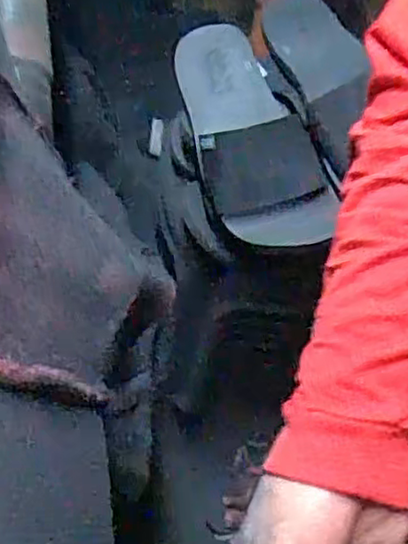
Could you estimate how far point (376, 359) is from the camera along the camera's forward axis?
1.055 ft

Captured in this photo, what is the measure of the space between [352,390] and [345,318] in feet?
0.116

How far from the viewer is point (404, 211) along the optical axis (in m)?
0.334

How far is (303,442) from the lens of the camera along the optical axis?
1.027 ft

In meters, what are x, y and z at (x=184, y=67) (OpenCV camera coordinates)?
(-0.021, -0.213, 0.692)

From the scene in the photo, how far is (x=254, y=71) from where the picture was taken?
69.5 cm

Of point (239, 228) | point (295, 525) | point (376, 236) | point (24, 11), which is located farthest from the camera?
point (239, 228)

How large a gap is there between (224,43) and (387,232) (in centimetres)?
42.9

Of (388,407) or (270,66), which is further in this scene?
(270,66)

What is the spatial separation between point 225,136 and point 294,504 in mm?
394

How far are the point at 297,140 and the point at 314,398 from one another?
0.364 metres

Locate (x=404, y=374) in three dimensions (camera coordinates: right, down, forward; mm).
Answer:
(96, 49, 326)

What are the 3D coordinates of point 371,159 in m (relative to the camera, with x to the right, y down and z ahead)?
(0.088, -0.060, 0.355)

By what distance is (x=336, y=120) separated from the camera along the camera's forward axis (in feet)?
2.077

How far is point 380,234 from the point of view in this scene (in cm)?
33.8

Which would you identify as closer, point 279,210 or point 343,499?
point 343,499

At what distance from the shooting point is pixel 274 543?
0.992 ft

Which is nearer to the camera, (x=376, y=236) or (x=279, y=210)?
(x=376, y=236)

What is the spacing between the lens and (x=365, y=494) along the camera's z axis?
0.308 m

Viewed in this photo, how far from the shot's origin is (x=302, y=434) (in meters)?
0.315

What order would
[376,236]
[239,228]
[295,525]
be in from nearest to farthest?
[295,525]
[376,236]
[239,228]

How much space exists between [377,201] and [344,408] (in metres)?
0.107

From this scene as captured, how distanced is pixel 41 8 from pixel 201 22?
0.322 meters
